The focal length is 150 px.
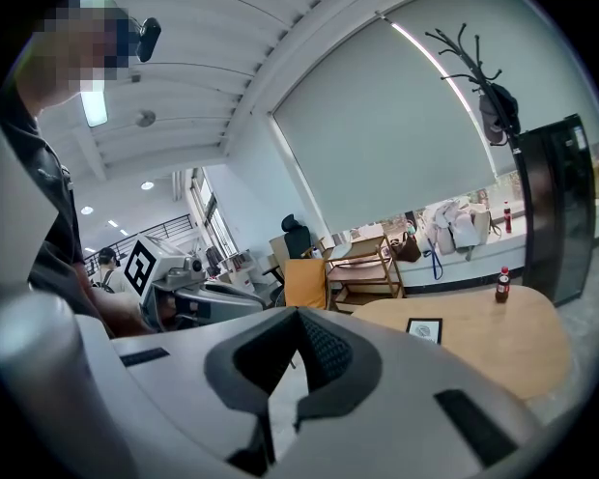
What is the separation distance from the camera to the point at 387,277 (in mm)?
942

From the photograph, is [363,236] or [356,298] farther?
[363,236]

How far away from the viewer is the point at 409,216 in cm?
115.7

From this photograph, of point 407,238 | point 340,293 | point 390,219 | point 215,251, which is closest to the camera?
point 407,238

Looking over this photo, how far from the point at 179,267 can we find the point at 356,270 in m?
1.345

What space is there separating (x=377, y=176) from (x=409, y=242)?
0.661m

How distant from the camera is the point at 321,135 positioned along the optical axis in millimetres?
1364

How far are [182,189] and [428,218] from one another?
8.116 m

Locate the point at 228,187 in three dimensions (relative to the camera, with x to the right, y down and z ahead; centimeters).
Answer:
(-136.2, -99.0, 255.4)

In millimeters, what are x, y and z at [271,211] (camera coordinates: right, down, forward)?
(-388, -388, 2014)

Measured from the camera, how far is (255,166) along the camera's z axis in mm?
1874

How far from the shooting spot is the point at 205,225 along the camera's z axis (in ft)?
17.905

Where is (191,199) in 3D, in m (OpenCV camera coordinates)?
(-4.771, -1.766, 5.497)

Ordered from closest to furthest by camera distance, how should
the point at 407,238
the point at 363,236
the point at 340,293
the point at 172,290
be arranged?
the point at 172,290
the point at 407,238
the point at 340,293
the point at 363,236

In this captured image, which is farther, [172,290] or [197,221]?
[197,221]

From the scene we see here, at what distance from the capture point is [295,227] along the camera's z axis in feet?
5.455

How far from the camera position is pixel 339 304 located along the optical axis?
1.383 metres

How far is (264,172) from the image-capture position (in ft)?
5.950

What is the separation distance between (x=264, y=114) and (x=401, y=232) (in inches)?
86.14

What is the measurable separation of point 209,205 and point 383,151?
4871 millimetres

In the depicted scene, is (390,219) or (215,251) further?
(215,251)

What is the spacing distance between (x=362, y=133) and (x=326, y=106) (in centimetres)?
50.6

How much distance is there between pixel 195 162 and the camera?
183.1 cm
